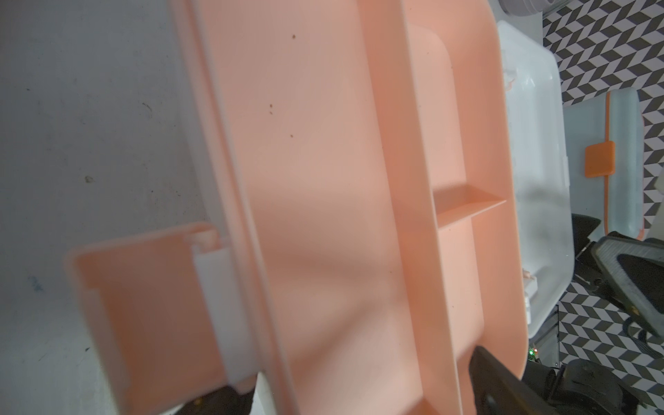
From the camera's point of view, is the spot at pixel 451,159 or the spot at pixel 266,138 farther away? spot at pixel 451,159
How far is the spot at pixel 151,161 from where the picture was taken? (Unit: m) 0.148
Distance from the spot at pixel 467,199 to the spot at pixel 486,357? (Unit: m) 0.082
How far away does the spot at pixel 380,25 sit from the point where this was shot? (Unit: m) 0.091
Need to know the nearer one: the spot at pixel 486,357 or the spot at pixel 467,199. spot at pixel 486,357
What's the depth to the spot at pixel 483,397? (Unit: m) 0.078
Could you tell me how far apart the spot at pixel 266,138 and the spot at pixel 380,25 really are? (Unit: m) 0.062
